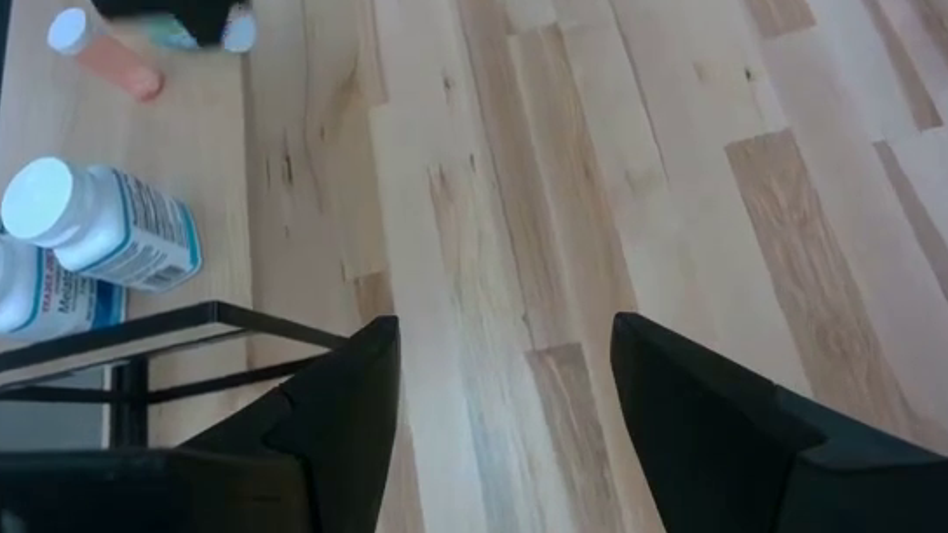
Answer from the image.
Question: In the picture, is moving to the white-capped medicine bottle at (x=86, y=211) from the centre a move away from or towards the right edge?
Answer: away from

Question: Compared with the spot now at the image centre, does the white-capped medicine bottle at (x=86, y=211) slip out of the picture earlier or later when the camera turns right?
Answer: earlier

Question: If the image were mistakenly rotated 180 degrees, which side of centre would the small bottle at (x=108, y=60) land on, left or right?
Answer: right

